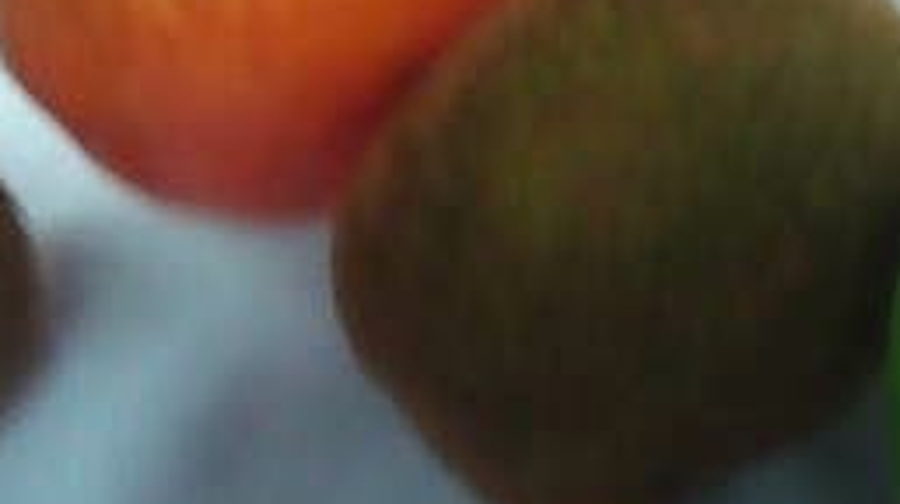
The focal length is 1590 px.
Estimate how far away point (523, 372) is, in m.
0.16
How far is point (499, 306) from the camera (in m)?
0.16
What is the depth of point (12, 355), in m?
0.21
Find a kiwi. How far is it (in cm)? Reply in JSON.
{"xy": [625, 229], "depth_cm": 15.4}
